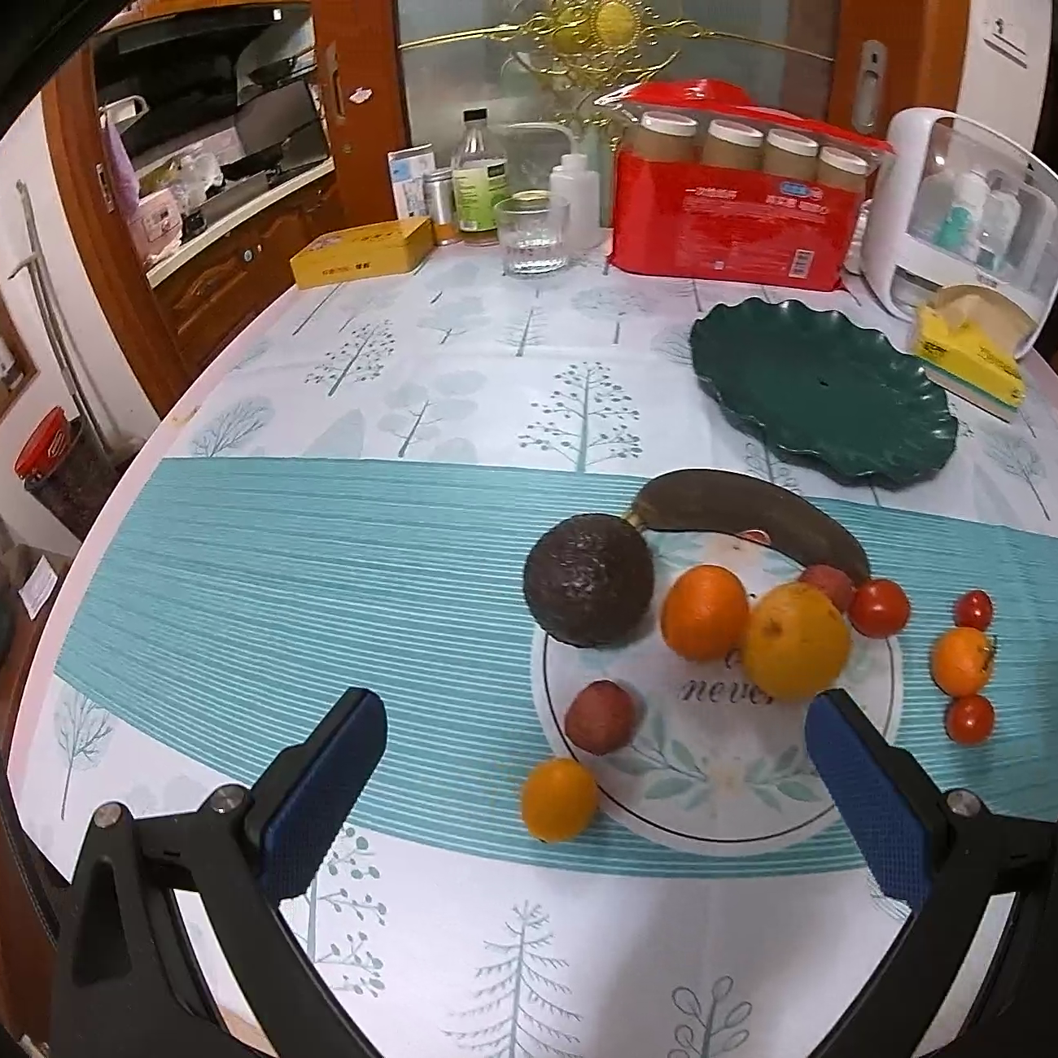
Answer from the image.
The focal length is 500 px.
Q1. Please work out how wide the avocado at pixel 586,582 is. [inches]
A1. 2.3 inches

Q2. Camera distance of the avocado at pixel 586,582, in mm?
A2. 212 millimetres

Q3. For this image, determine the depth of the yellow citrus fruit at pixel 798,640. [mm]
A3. 202 millimetres

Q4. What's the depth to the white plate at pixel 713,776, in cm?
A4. 21.2 centimetres

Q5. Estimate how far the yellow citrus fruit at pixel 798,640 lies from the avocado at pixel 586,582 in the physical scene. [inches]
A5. 3.8 inches

